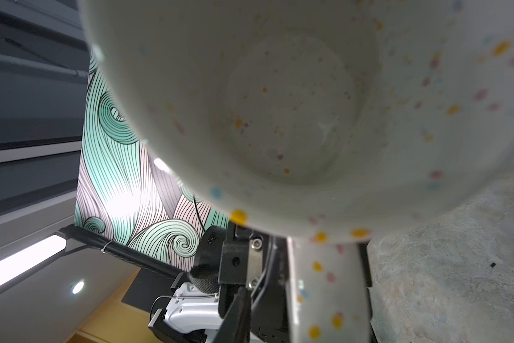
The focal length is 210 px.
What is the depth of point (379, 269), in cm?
51.8
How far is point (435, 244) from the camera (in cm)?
39.1
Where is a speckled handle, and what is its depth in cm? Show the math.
Location: (327, 298)
Edges: (288, 300), (367, 300)
Apparent size = 367 - 288 = 79 px
Physical size ~ 1.8 cm
Distance = focal length * physical size / apparent size = 210 * 1.8 / 79 = 4.8 cm
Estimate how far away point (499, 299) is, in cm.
26.9
